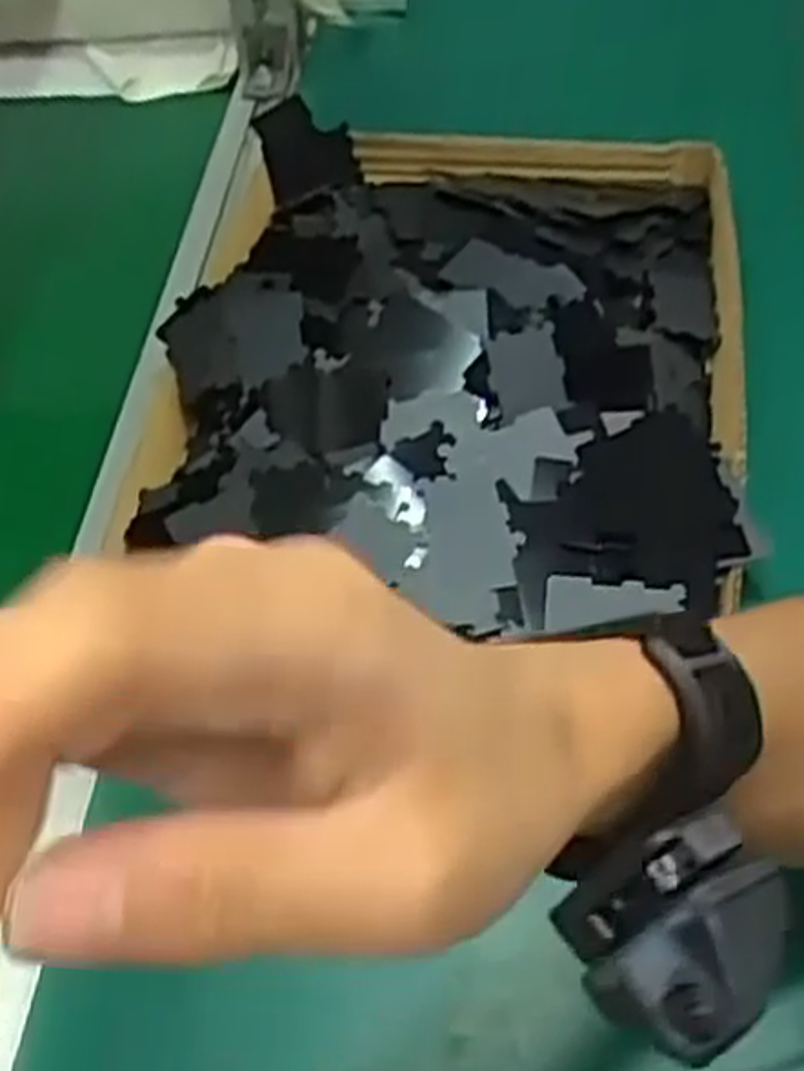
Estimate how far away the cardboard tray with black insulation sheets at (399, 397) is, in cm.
58.7
